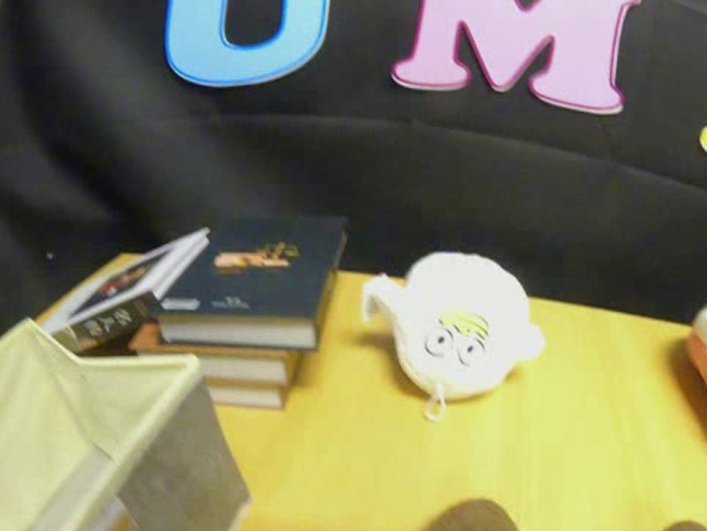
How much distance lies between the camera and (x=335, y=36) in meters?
0.683

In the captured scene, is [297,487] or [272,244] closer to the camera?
[297,487]

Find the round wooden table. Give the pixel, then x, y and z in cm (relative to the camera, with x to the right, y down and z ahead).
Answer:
[569, 449], at (20.0, 19.0, 38.3)

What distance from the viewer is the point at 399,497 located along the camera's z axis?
13.55 inches

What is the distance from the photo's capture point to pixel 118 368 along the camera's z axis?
29.4cm

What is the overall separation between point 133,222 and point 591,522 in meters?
0.932

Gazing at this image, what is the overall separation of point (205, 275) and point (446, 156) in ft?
1.446

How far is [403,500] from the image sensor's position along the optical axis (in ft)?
1.121

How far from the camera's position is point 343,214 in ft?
2.703

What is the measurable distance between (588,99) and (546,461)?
2.024ft

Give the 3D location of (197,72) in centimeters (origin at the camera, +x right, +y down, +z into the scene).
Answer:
(-27.4, -39.3, 74.0)

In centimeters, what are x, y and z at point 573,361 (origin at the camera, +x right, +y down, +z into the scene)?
(26.2, 12.3, 52.1)

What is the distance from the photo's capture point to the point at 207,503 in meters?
0.289

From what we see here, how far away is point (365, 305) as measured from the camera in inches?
20.26

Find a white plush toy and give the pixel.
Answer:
[453,327]

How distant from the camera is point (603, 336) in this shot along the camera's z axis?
574 mm

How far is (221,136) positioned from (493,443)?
27.41 inches

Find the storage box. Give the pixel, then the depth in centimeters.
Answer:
(47, 508), 33.3 centimeters

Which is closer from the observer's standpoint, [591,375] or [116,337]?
[591,375]

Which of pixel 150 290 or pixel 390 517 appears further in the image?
pixel 150 290
